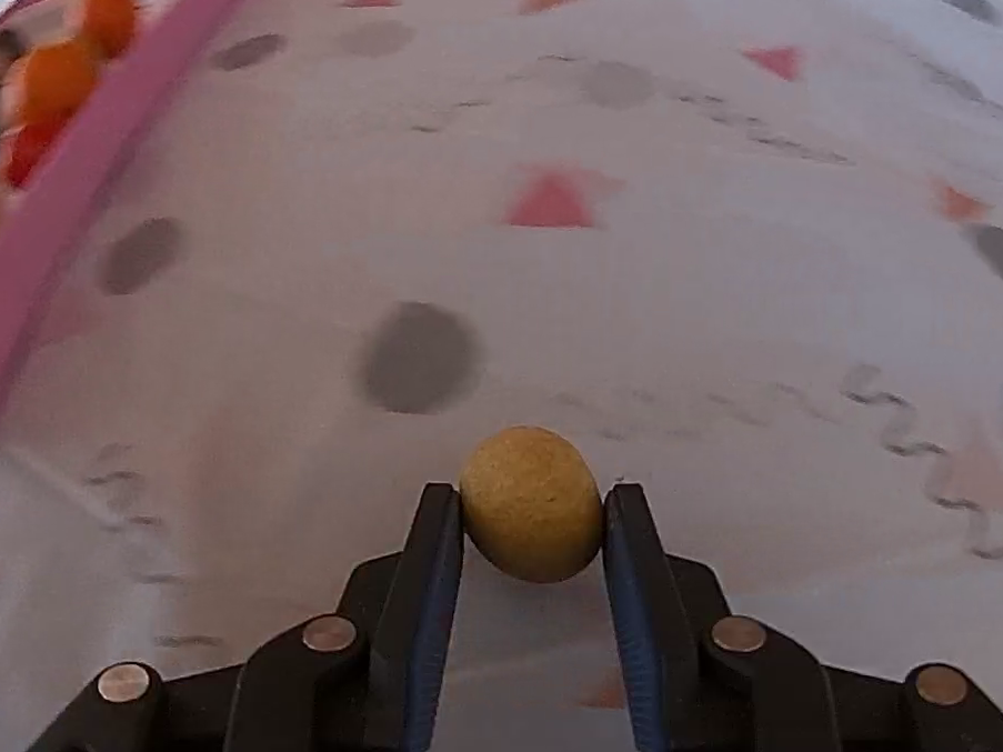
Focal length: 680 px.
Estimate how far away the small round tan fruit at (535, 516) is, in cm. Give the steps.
Actual size ≈ 2.9 cm
Endpoints: (495, 435), (567, 579)
Size in the image = √((567 − 495)² + (579 − 435)²) = 161 px
Distance = focal length × actual size ÷ size in the image = 680 × 2.9 ÷ 161 = 12.2 cm
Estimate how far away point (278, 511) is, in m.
0.14
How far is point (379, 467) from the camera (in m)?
0.15
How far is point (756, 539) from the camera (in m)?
0.13
